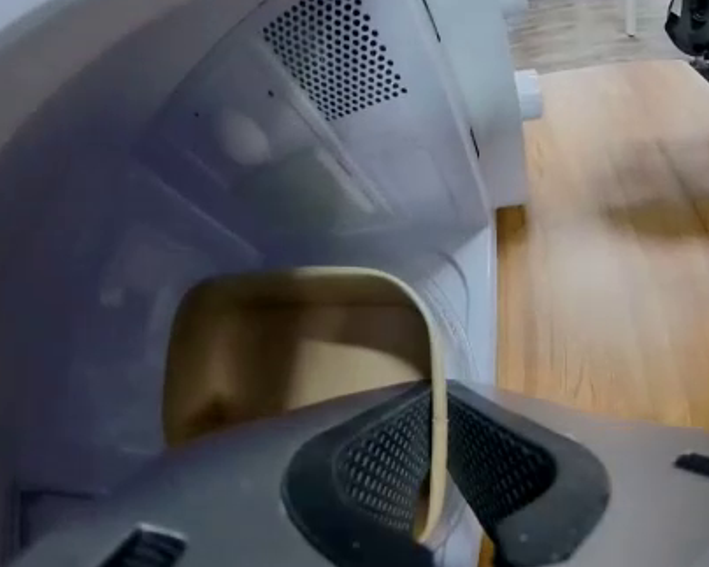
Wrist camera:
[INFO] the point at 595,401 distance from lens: 4.8 inches
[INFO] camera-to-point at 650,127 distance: 5.4 inches
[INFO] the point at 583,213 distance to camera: 6.5 inches
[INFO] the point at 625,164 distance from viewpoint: 5.9 inches
